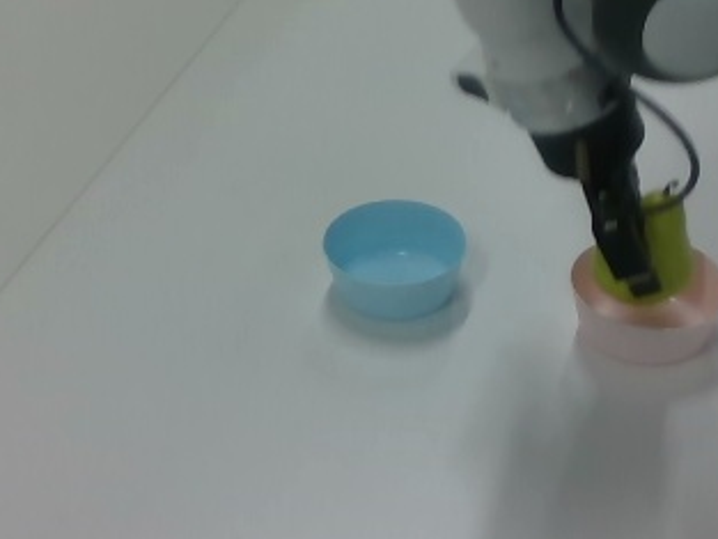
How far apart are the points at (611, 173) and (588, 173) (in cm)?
1.5
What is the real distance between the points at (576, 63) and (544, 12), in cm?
4.8
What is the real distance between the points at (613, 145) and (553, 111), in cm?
5.8
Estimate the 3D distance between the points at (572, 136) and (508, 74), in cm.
6.9
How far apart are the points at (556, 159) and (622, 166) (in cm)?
4.5
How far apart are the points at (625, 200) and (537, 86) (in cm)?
12.6
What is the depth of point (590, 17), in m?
0.883
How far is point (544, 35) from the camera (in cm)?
87.3
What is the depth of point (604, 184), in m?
0.956
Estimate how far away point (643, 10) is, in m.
0.767
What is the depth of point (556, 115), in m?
0.912
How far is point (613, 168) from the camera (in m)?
0.948
